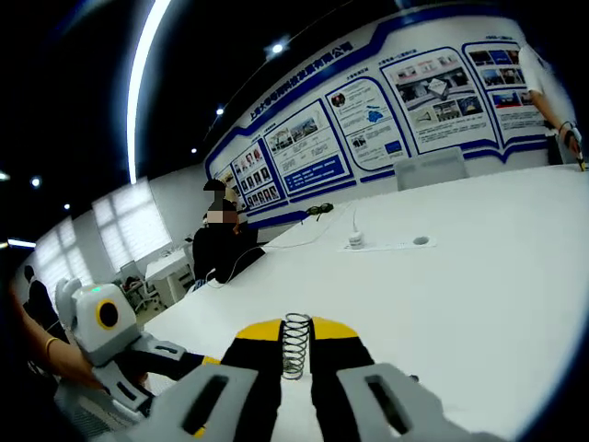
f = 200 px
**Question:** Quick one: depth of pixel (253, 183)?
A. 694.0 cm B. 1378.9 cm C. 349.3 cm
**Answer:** C

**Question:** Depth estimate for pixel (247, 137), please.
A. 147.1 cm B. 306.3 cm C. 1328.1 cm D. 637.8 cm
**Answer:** B

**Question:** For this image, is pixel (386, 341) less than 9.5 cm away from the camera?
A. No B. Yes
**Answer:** A

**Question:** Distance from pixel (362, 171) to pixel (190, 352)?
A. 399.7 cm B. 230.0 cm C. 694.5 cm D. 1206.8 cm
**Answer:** B

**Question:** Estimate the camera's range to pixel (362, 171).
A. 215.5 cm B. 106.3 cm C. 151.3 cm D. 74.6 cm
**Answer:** A

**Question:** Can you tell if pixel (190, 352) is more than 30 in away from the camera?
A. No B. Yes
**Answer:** A

